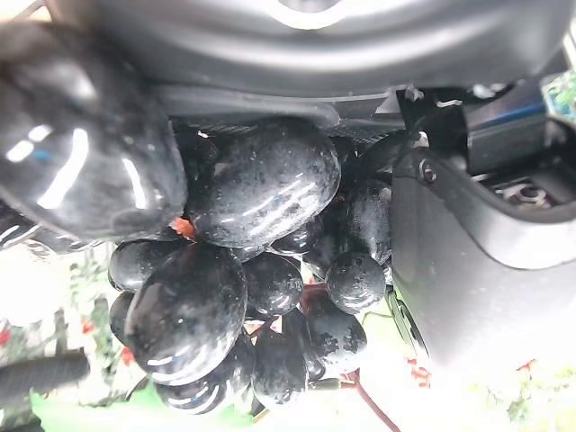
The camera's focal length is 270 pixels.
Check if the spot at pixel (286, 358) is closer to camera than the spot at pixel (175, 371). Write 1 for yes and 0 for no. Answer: 0
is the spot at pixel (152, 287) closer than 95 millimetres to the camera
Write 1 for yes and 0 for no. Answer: 1
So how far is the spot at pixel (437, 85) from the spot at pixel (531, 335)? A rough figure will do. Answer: 65 millimetres.
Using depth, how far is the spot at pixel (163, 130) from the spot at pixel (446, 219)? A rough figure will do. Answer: 69 millimetres.
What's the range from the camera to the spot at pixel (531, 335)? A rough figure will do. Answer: 68 millimetres.
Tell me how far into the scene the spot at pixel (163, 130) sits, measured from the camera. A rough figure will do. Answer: 60 millimetres.
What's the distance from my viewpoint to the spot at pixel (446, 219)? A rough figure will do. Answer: 66 millimetres.
